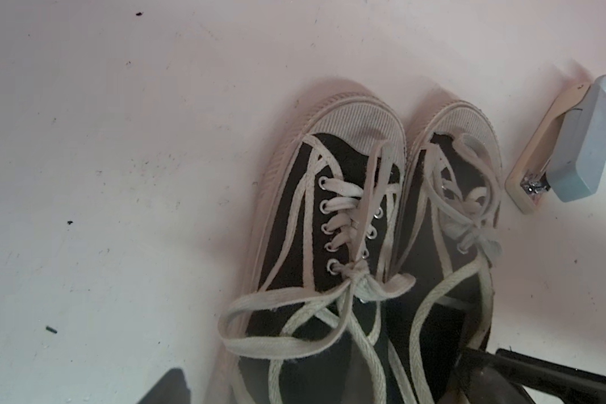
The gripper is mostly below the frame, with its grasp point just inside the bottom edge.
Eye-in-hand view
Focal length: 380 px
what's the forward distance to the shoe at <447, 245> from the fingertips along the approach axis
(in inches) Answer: About 5.3 in, forward only.
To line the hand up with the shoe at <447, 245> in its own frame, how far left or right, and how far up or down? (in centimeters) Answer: Move 7.7 cm right and 5.8 cm down.
